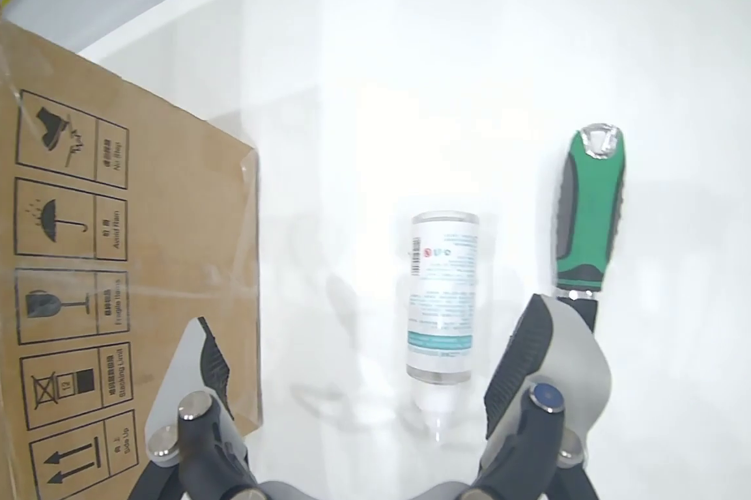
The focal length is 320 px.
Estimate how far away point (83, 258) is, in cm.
14.4
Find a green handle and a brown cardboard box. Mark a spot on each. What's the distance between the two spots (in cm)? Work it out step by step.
Green handle: at (594, 170), depth ≈ 15.1 cm
Brown cardboard box: at (114, 210), depth ≈ 15.6 cm
Gap in the image plane ≈ 24.4 cm
Depth gap = 15.6 − 15.1 = 0.5 cm
Distance = √(gap in the image plane² + depth gap²) = √(24.4² + 0.5²) = 24.4 cm
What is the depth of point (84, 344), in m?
0.145
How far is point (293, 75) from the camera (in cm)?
24.2
